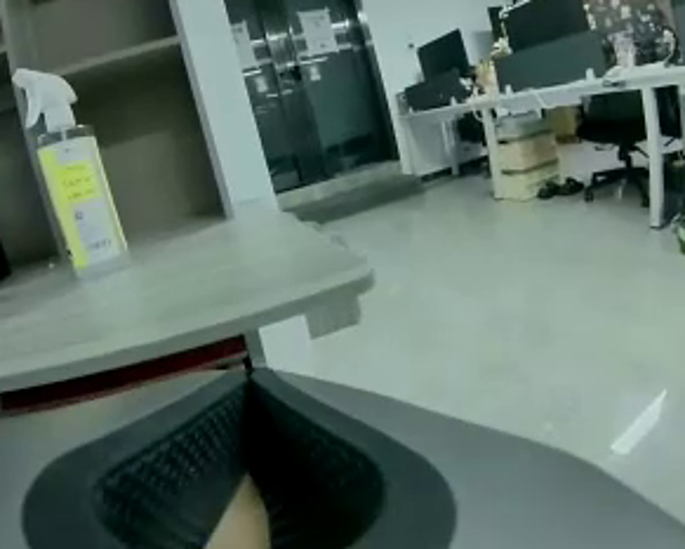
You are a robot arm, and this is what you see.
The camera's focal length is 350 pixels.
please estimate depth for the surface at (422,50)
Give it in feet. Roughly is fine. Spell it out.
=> nine feet
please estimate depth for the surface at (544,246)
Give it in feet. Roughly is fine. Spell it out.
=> six feet
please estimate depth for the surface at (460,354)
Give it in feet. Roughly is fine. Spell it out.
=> four feet
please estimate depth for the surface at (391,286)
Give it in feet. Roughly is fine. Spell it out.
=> six feet
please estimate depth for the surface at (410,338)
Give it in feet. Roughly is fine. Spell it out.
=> five feet
